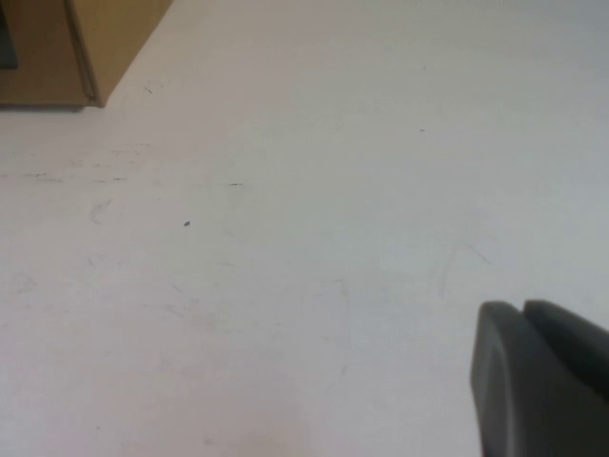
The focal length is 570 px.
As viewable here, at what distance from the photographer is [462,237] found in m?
0.343

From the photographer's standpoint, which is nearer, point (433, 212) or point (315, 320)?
point (315, 320)

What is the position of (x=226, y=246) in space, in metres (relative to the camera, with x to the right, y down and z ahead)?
(-0.042, 0.007, 0.341)

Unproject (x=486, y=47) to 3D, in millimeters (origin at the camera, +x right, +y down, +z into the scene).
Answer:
(179, -178, 547)

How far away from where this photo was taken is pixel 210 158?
412 millimetres

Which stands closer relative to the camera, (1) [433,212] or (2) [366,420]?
(2) [366,420]

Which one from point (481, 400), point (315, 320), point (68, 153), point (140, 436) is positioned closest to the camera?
point (481, 400)

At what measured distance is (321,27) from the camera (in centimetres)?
59.2

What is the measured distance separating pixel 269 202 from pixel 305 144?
74 mm

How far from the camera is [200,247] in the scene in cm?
34.1

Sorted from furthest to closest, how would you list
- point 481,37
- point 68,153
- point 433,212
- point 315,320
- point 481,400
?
point 481,37, point 68,153, point 433,212, point 315,320, point 481,400

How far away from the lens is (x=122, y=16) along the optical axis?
0.500 metres

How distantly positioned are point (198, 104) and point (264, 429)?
302mm

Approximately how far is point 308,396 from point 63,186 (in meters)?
0.233

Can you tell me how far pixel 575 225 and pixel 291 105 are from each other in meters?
0.232

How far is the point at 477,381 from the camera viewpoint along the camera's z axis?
0.383ft

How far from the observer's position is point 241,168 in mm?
402

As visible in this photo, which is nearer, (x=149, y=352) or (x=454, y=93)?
(x=149, y=352)

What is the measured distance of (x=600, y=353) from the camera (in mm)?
85

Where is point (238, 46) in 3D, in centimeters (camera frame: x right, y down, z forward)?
(-5.7, -18.3, 56.0)

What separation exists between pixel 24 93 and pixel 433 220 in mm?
336

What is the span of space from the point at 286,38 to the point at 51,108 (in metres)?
0.233

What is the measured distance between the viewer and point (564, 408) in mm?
61
